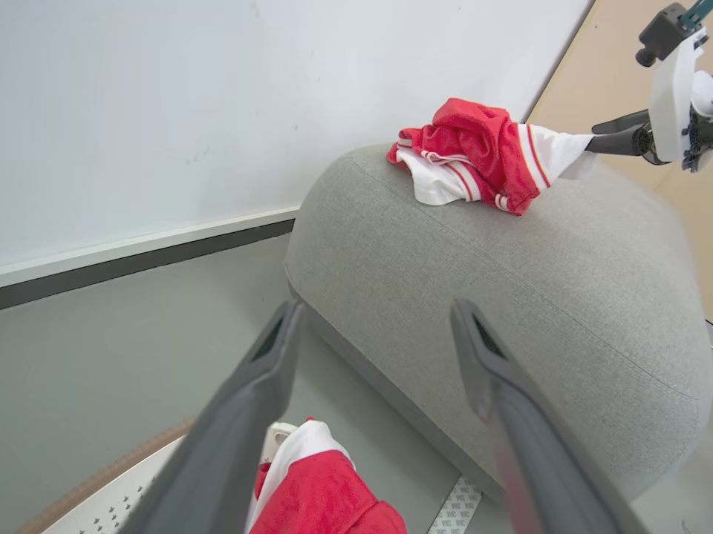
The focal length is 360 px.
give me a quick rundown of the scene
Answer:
A red and white cloth item sits on top of a rounded grey upholstered seat, with another robot gripper at its right end. More red and white fabric is at the bottom, by a white container with small holes and a tan rim. The floor is grey and there's a white wall behind.
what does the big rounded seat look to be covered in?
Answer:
grey woven fabric
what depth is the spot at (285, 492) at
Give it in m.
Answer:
Approx. 0.307 m
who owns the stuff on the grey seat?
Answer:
can't tell from the photo
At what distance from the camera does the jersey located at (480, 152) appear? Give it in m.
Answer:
Approx. 0.421 m
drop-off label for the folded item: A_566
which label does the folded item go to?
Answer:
It goes to A_566.
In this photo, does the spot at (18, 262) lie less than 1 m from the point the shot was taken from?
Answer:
Yes
